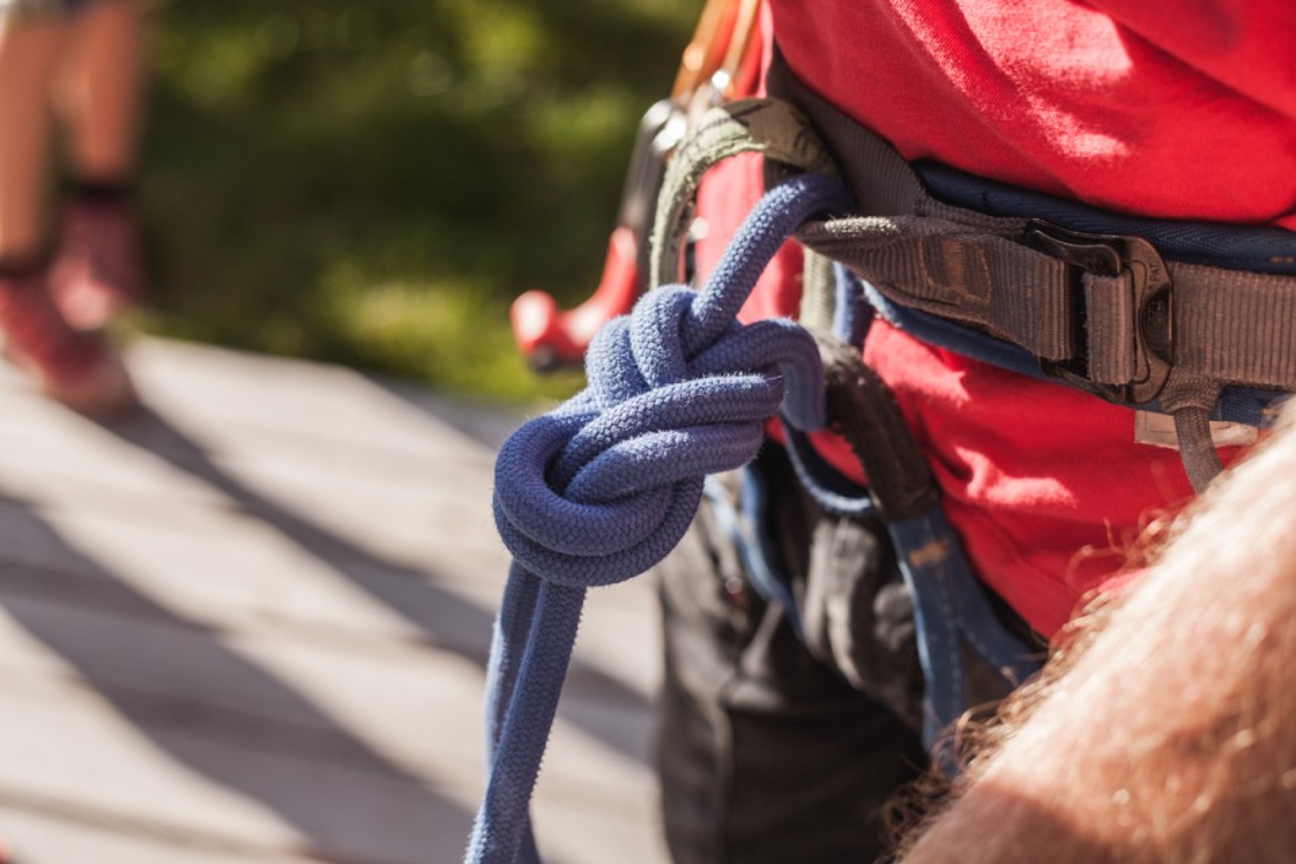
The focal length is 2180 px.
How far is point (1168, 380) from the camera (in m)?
0.704
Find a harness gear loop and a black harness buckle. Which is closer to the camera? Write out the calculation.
Harness gear loop: pixel (718, 147), depth: about 77.6 cm
Black harness buckle: pixel (1141, 305), depth: about 70.0 cm
Compare the depths: 70.0 < 77.6
Closer: black harness buckle
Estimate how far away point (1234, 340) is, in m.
0.690
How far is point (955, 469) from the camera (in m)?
0.803
